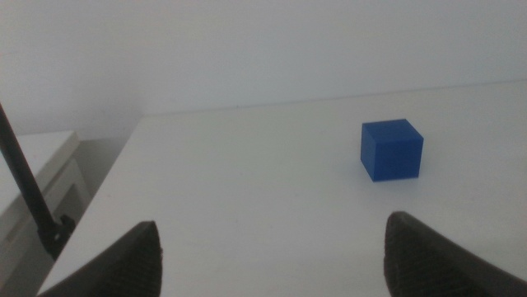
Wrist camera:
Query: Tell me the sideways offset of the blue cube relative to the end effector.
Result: Right: 5.0 inches.
